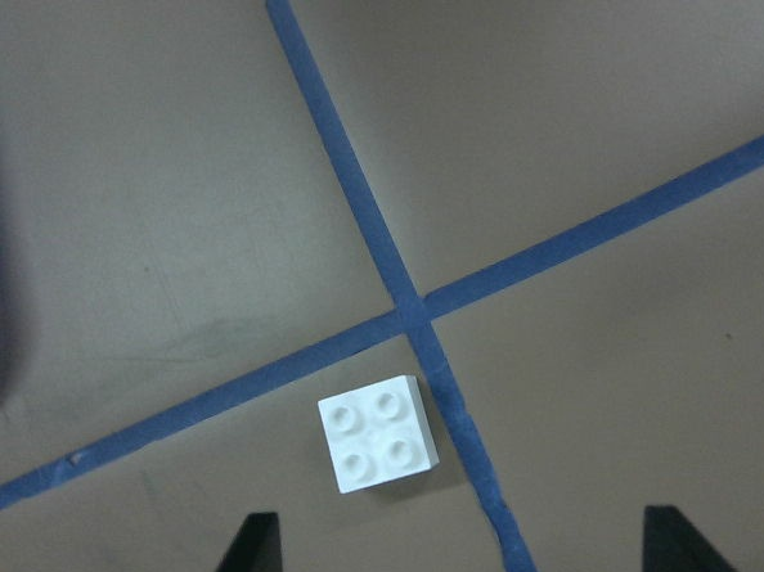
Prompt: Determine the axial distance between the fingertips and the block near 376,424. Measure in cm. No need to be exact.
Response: 4

